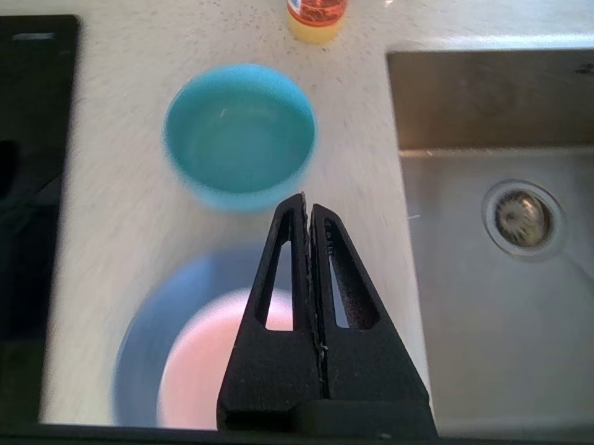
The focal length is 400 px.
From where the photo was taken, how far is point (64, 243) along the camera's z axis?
0.272 m

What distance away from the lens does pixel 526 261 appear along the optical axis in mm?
571

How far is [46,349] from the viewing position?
0.252 meters

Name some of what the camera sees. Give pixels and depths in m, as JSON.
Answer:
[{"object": "plate", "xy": [159, 327], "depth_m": 0.256}, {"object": "teal bowl", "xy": [240, 133], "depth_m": 0.309}]

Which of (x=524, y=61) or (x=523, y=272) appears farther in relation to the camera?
(x=523, y=272)

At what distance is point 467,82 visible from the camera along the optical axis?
0.449 meters

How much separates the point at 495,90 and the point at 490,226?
0.196 m

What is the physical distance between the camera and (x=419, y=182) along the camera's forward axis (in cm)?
58.8

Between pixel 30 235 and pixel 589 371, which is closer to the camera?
pixel 30 235

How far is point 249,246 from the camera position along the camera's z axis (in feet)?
0.930

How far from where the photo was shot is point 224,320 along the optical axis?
25.2 cm

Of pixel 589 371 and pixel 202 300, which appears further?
pixel 589 371

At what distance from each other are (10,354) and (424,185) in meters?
0.521

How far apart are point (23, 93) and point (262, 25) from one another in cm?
20.8

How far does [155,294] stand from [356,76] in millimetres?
244

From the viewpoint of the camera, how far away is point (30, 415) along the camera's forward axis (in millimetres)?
241

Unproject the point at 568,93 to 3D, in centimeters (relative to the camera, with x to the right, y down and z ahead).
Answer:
(31.4, -14.9, 48.9)

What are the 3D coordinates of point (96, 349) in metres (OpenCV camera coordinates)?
(-0.132, 0.084, 0.253)
